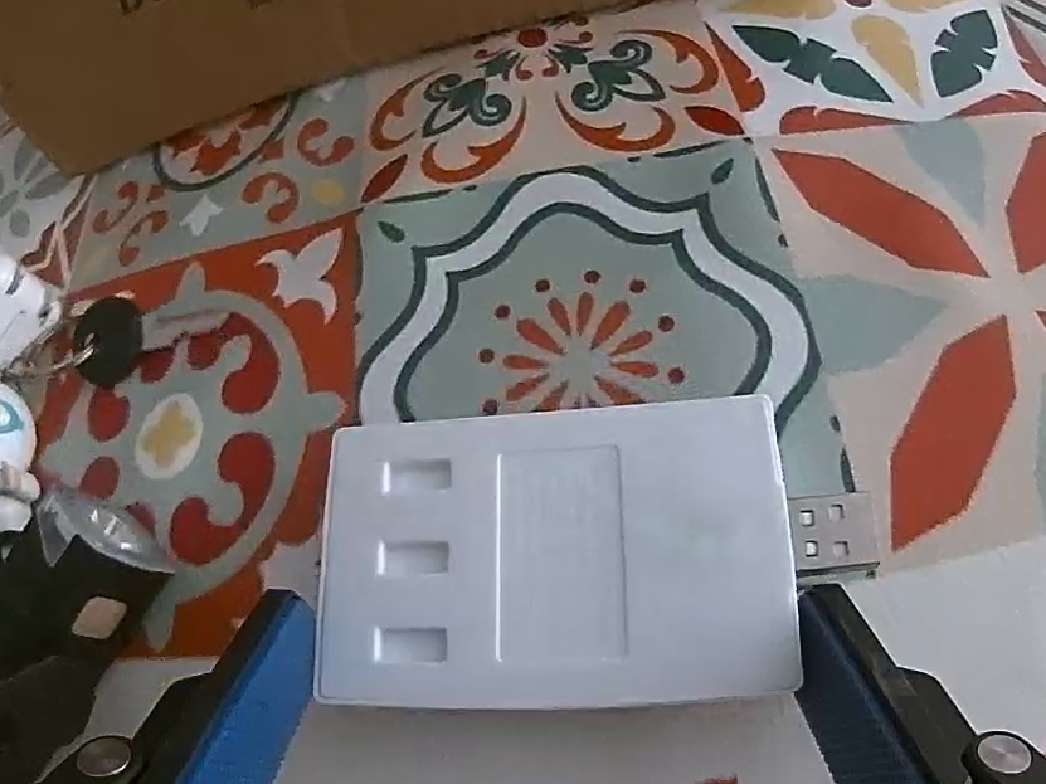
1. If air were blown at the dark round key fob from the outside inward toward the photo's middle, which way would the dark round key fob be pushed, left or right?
right
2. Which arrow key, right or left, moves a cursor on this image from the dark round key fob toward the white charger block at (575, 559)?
right
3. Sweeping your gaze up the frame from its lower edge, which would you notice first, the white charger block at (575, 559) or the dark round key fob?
the white charger block
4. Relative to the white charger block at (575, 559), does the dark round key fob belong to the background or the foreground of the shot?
the background
